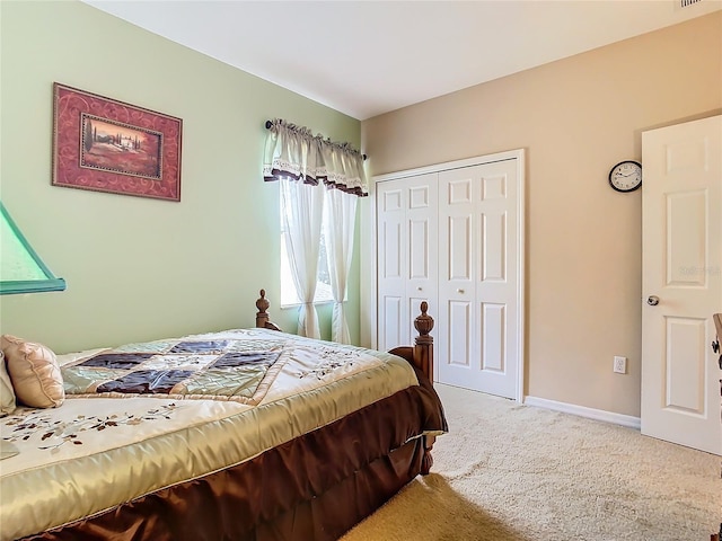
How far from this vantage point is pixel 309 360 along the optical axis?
1.88 meters

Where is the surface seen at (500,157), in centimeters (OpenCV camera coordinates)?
(116, -94, 323)

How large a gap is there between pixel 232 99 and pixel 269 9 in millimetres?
833

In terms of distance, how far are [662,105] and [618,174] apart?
48cm

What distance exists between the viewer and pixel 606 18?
8.05ft

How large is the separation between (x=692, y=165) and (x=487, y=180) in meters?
1.34

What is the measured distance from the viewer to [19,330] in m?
2.06

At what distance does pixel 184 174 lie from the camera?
273cm

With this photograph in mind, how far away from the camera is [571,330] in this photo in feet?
9.64

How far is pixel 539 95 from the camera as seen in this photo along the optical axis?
3.05 m

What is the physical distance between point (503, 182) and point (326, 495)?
8.87ft

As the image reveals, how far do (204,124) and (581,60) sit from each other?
2.80m

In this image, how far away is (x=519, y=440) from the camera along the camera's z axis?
8.17 ft

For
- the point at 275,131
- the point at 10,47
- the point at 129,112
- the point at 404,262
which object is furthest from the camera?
the point at 404,262

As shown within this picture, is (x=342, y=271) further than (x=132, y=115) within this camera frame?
Yes

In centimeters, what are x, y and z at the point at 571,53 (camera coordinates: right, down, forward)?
(155, -160, 286)

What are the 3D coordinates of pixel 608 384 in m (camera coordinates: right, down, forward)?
(1.77, 0.82, 2.78)

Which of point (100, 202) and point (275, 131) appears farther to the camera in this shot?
point (275, 131)

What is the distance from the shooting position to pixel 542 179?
306cm

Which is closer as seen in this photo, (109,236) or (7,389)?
(7,389)

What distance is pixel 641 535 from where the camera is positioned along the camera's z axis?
1.60 meters

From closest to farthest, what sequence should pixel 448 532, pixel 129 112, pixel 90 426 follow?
pixel 90 426, pixel 448 532, pixel 129 112

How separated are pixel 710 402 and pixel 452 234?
6.77 feet
